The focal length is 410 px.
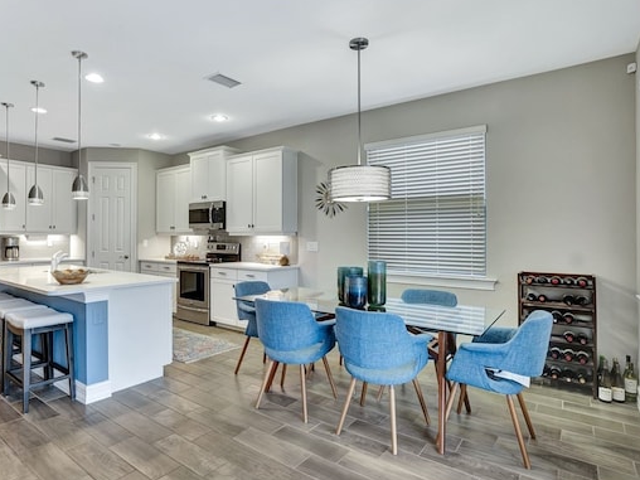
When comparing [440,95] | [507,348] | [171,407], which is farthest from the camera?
[440,95]

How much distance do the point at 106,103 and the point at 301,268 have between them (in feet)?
9.86

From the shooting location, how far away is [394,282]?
14.9 feet

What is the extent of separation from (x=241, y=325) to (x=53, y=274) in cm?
267

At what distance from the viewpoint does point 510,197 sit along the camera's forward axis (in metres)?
3.93

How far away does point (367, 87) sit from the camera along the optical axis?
13.3 ft

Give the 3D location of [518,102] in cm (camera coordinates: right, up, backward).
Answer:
(180, 126, -389)

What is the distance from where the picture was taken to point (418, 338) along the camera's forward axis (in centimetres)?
250

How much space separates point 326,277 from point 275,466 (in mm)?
3017

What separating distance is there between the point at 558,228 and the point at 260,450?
3.05 metres

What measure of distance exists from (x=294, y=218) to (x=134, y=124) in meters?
2.42

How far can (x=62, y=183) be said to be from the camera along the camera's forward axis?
6.41 meters

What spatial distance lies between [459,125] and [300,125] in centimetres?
205

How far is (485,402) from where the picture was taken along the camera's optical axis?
3.22 meters

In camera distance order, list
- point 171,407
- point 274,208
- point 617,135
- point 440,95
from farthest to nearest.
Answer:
1. point 274,208
2. point 440,95
3. point 617,135
4. point 171,407

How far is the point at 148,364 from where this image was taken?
3453mm

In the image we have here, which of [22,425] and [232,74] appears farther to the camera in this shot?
[232,74]

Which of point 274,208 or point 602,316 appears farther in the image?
point 274,208

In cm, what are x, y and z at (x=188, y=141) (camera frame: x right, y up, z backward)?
(-207, 154, -625)

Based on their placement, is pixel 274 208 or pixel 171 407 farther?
pixel 274 208

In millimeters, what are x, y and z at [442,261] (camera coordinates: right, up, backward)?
(1243, -218, -4295)

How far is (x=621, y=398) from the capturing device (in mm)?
3251

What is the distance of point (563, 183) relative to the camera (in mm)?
3690
